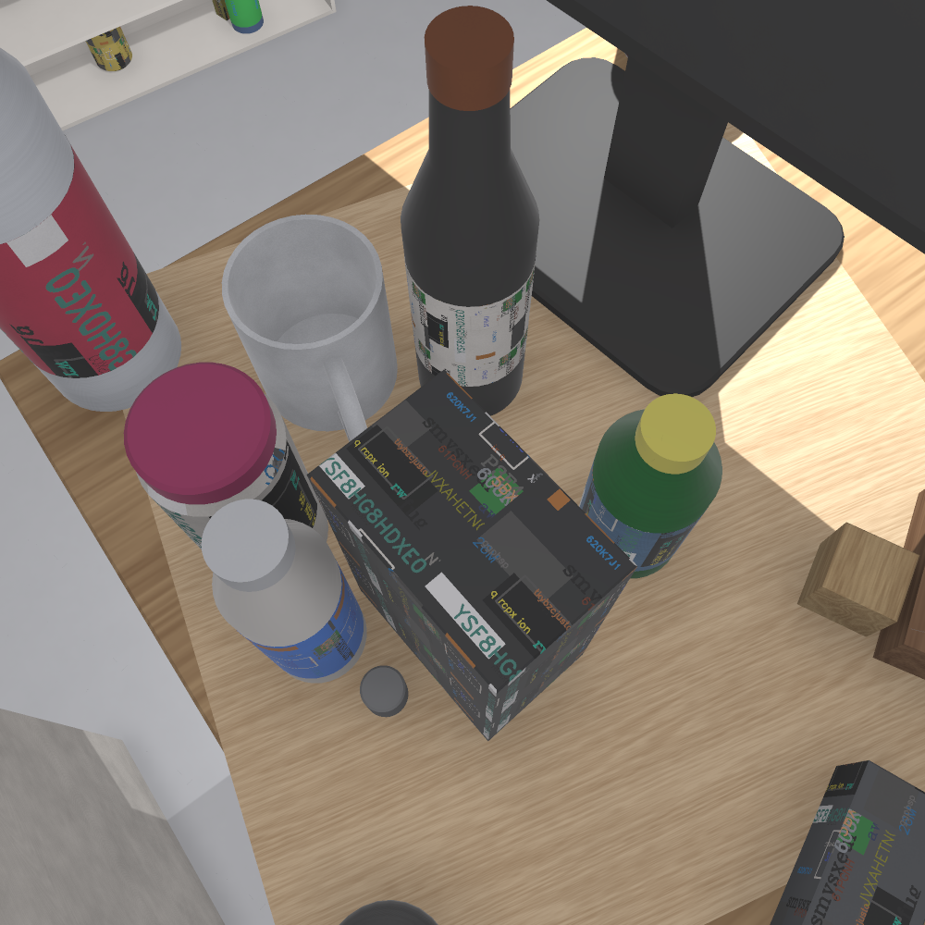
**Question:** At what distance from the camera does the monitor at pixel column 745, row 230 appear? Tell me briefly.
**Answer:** Close to 52.9cm.

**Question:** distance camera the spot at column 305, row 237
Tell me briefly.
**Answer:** Depth: 44.9cm.

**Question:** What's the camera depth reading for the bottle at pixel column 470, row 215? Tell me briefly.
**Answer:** Around 34.4cm.

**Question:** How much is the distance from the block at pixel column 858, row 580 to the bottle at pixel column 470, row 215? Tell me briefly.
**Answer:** Around 25.2cm.

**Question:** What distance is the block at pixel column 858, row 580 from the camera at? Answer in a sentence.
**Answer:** That's 41.7cm.

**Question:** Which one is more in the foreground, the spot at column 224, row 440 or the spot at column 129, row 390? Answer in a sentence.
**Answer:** I'd say the spot at column 224, row 440.

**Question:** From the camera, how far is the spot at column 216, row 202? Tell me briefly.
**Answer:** Approximately 156.1cm.

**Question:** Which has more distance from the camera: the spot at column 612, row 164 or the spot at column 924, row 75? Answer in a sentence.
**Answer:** The spot at column 612, row 164 is the more distant one.

